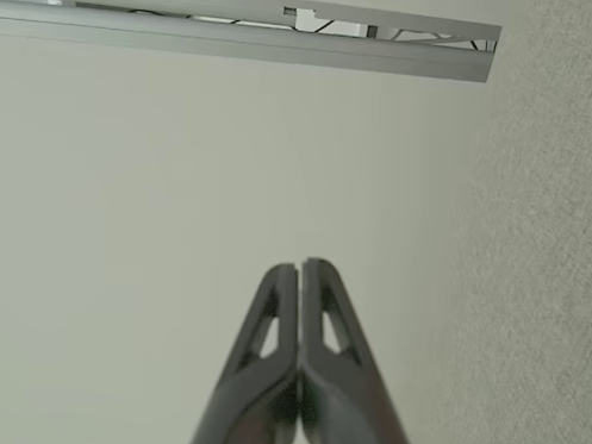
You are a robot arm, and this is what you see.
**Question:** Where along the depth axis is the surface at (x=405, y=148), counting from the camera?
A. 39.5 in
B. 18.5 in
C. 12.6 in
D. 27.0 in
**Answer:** D.

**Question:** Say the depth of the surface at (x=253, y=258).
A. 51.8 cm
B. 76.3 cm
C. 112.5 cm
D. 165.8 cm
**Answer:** B.

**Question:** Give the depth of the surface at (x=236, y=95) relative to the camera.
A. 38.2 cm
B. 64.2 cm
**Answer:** B.

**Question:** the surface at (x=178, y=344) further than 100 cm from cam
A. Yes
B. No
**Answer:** B.

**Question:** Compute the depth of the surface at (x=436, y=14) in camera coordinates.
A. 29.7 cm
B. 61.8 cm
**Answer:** B.

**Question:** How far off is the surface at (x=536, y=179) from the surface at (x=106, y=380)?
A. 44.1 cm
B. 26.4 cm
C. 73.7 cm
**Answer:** C.

